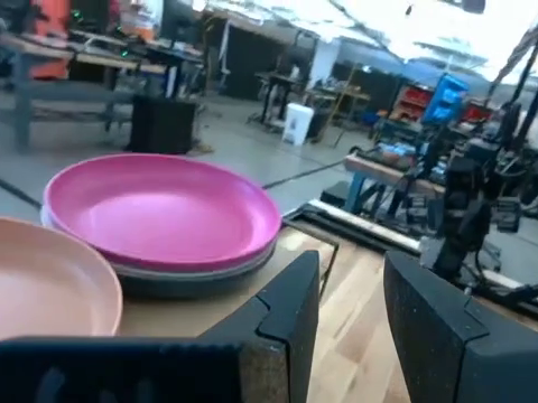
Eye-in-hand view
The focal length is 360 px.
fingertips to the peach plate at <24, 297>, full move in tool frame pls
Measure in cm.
left 20.3 centimeters, then down 8.0 centimeters, then forward 10.0 centimeters
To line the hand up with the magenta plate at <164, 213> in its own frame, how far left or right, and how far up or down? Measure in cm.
left 16.1 centimeters, then down 6.9 centimeters
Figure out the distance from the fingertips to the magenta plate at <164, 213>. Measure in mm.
approximately 284 millimeters
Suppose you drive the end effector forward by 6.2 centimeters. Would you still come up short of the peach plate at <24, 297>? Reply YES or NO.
YES
